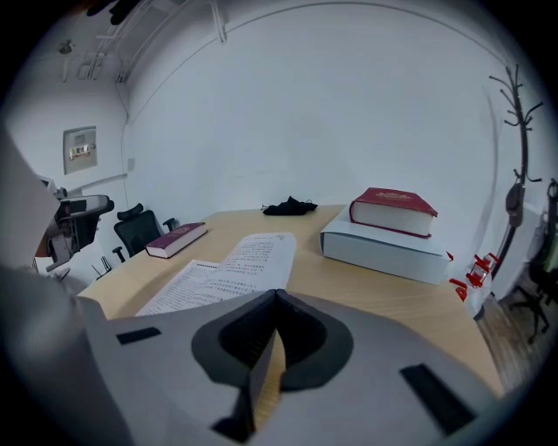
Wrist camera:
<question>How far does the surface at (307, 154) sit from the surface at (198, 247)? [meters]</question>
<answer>0.632</answer>
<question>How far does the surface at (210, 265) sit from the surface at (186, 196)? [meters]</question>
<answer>0.968</answer>
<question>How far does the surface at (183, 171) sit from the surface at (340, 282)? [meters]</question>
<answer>1.213</answer>
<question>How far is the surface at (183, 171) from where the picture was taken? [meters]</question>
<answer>0.877</answer>
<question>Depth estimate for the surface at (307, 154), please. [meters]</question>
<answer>0.605</answer>
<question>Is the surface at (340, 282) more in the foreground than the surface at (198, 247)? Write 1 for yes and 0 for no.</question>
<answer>1</answer>
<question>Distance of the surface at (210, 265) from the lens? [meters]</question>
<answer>0.284</answer>
